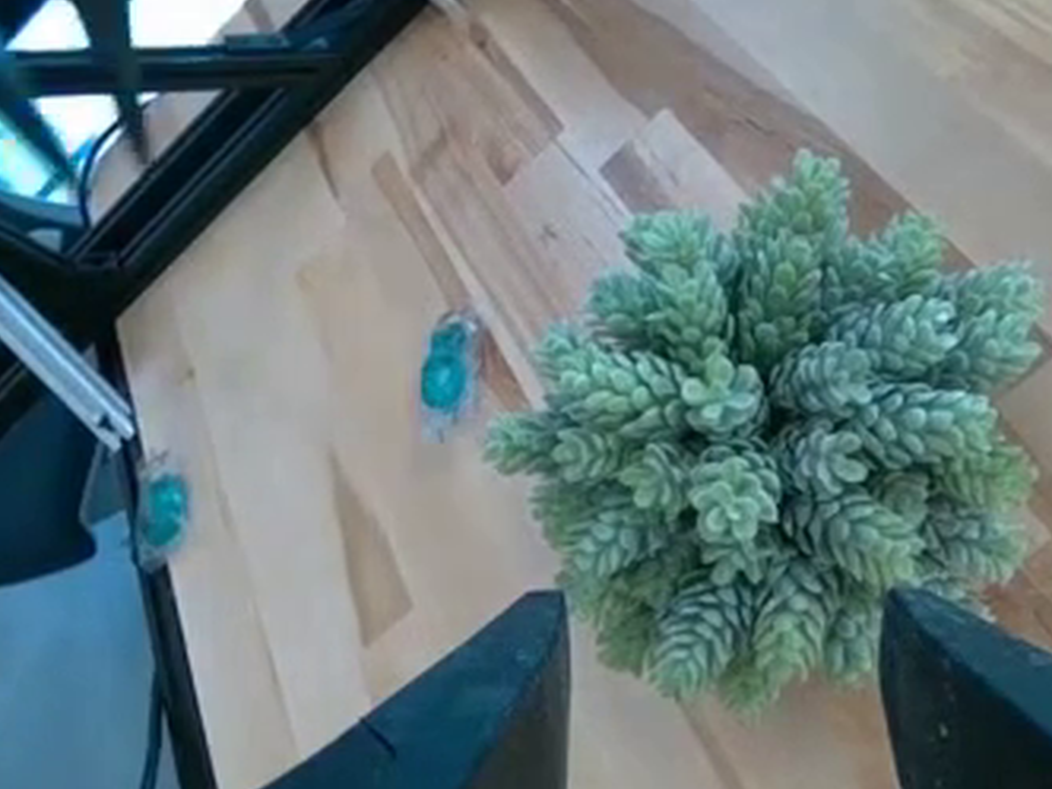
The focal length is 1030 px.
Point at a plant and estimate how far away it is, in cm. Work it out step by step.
Pixel: (784, 473)
Edge pixels: (562, 556), (1038, 284)
Span in pixels = sqrt((1038 - 562)**2 + (556 - 284)**2) = 548 px
Physical span ~ 14.1 cm
Depth = focal length * physical span / span in pixels = 1030 * 14.1 / 548 = 26.5 cm
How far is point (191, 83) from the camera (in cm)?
60.5
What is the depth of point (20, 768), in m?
2.034
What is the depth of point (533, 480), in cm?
44.8
